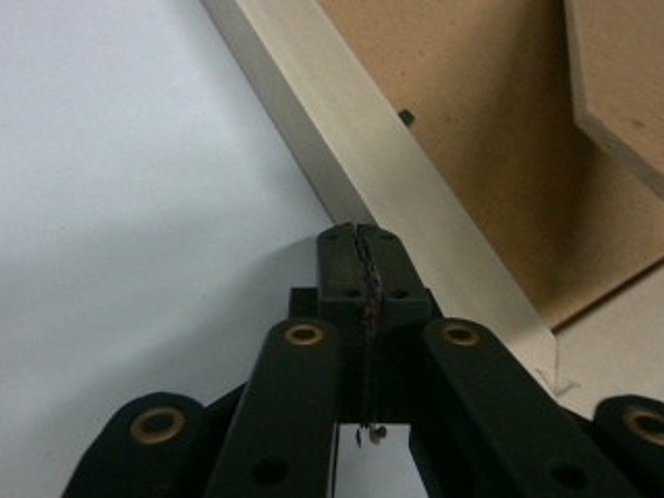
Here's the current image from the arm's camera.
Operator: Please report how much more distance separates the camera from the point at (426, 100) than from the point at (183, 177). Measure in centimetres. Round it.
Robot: by 3 cm
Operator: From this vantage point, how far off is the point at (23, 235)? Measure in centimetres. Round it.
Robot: 10 cm from the camera.
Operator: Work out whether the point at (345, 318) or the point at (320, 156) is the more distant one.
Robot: The point at (320, 156) is the farther one.
